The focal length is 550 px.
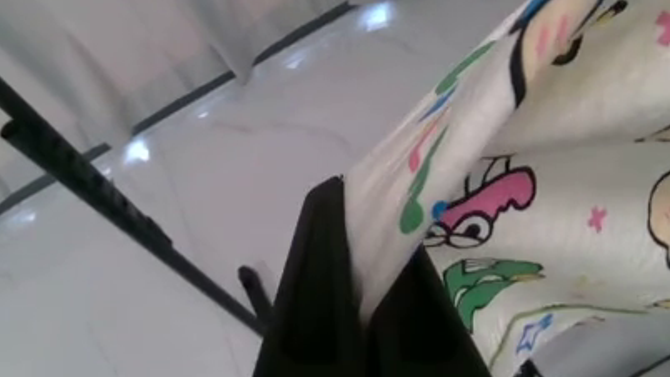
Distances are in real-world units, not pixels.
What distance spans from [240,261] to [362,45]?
0.670 meters

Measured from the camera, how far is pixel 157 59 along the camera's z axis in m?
1.416

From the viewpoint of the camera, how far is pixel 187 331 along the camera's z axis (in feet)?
3.786

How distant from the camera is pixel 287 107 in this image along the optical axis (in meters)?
1.422

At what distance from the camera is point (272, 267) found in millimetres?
1181

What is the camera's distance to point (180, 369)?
1110mm

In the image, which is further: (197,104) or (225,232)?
(197,104)

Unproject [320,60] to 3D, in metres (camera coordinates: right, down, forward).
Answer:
(-0.040, -0.346, 1.485)

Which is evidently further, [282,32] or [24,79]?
[282,32]

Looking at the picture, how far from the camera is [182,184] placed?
4.521 feet

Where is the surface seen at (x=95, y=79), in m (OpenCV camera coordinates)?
(-0.614, -0.280, 1.355)

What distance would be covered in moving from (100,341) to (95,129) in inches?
22.57

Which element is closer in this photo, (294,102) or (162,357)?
(162,357)

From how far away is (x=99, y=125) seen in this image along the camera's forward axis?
4.659 ft

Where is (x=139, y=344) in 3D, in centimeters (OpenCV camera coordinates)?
(-43.7, 34.9, 116.7)

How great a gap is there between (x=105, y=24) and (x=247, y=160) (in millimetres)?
475

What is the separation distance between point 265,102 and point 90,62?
45.4 cm

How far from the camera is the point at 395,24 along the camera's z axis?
58.25 inches

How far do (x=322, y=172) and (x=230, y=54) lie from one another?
17.08 inches

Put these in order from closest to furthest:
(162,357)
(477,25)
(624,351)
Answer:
(624,351), (162,357), (477,25)

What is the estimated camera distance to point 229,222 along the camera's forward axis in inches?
50.28

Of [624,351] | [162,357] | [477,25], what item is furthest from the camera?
[477,25]

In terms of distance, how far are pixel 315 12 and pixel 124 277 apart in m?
0.872
